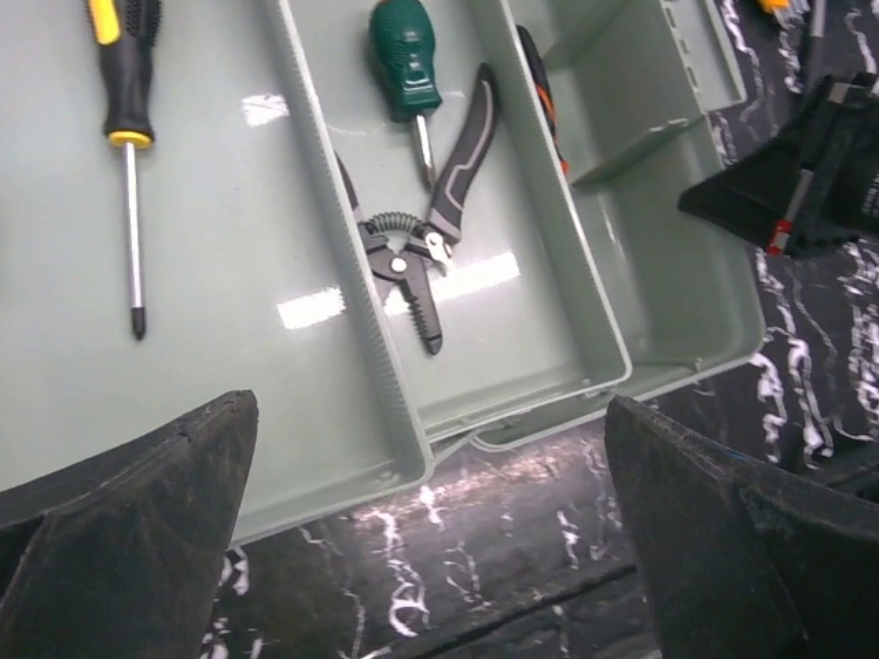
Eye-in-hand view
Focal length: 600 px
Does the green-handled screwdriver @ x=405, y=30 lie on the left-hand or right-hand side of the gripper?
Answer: left
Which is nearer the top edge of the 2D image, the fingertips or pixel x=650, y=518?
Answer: the fingertips
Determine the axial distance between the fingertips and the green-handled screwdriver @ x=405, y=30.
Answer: 0.227 m
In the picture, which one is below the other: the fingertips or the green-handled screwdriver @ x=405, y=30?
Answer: the fingertips
